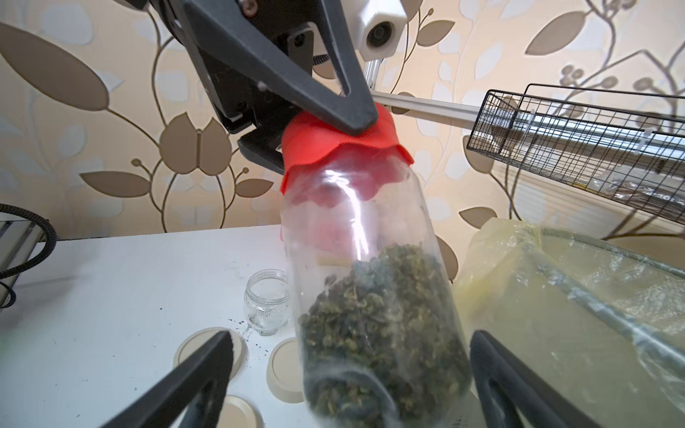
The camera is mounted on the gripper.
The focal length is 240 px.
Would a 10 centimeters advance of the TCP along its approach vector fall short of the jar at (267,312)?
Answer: yes
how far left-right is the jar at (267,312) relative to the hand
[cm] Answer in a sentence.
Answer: Lining my fingers up with the jar at (267,312) takes a sideways move of 13.0 centimeters to the left.
